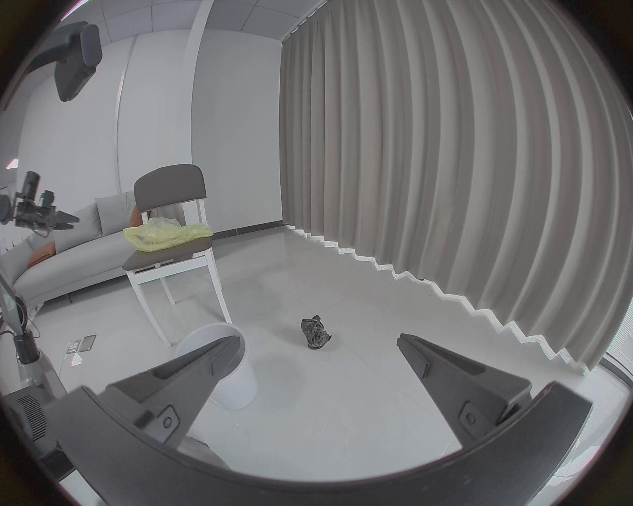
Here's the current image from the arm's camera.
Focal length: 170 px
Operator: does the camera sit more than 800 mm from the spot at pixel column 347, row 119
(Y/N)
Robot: Y
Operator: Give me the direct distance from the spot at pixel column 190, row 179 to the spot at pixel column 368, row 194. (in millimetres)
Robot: Approx. 1192 mm
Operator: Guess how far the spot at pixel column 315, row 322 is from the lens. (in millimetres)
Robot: Approx. 621 mm
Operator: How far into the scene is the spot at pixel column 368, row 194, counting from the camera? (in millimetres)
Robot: Approx. 1248 mm
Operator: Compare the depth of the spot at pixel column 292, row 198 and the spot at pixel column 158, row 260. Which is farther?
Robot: The spot at pixel column 292, row 198
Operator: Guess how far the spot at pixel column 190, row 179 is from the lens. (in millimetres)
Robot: Approx. 746 mm
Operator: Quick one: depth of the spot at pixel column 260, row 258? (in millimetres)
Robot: Approx. 1527 mm
